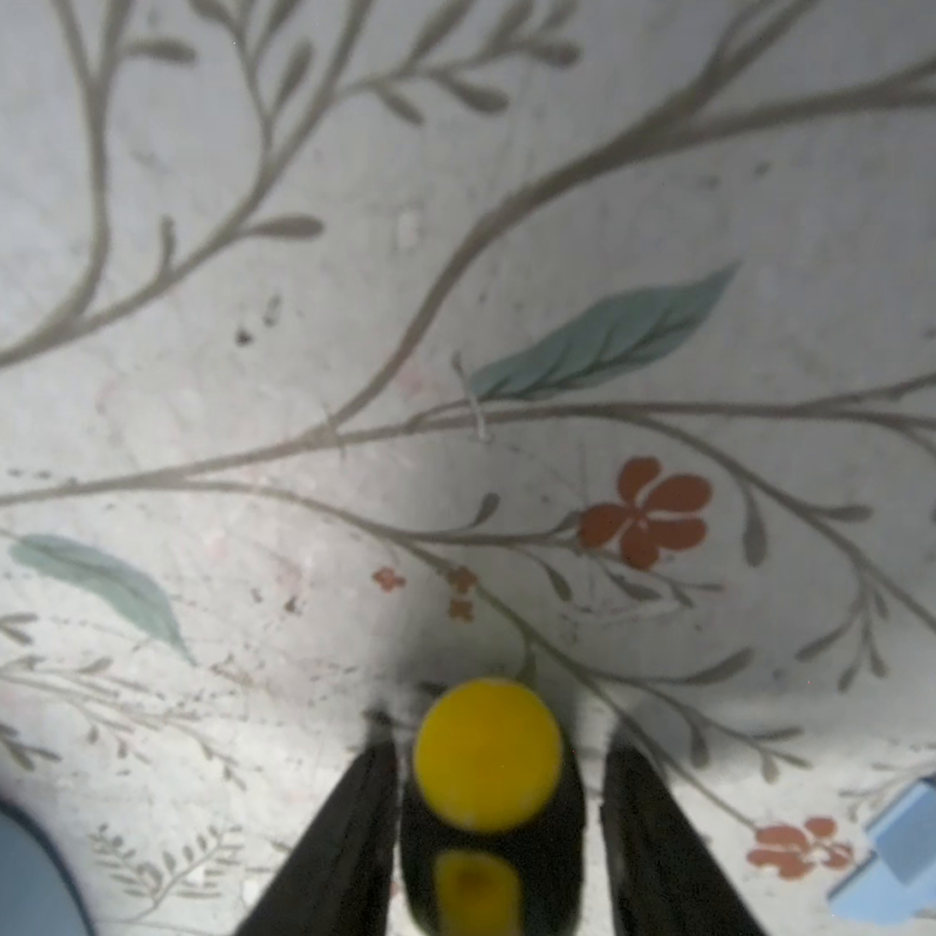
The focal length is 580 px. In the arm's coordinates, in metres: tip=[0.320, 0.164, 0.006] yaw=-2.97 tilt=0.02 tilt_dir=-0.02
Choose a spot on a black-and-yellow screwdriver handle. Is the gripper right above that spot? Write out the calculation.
Black-and-yellow screwdriver handle: pixel (487, 752)
Where the gripper would land: (510, 782)
Error right in the image ≈ -0.003 m
Error up in the image ≈ 0.021 m
Image right, in the arm's axes = (cos(yaw), sin(yaw)) = (cos(-2.97), sin(-2.97)) = (-0.985, -0.171)
Image up, in the arm's axes = (-sin(yaw), cos(yaw)) = (0.171, -0.985)
Move = error right × image right + error up × image up = -0.003 × (-0.985, -0.171) + 0.021 × (0.171, -0.985) = (0.007, -0.020) m
New position = tip + move = (0.320, 0.164) + (0.007, -0.020) = (0.327, 0.144) m
Distance to move = √(0.007² + (-0.020)²) = 0.021 m
Lined up (within 0.02 m)? 0.021 ≥ 0.02, so no
